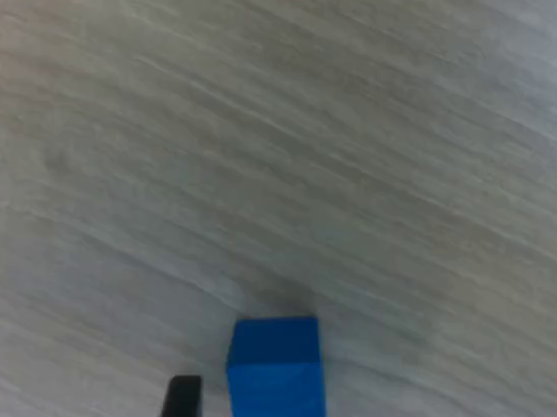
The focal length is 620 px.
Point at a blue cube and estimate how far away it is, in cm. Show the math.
Location: (274, 358)
Edges: (227, 370), (320, 366)
Span in the image = sqrt((320 - 227)^2 + (370 - 366)^2) = 93 px
Physical span: about 2.5 cm
Distance = focal length * physical span / span in the image = 620 * 2.5 / 93 = 16.7 cm
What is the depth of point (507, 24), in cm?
16.2
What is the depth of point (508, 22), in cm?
16.2
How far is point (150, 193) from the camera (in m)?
0.180
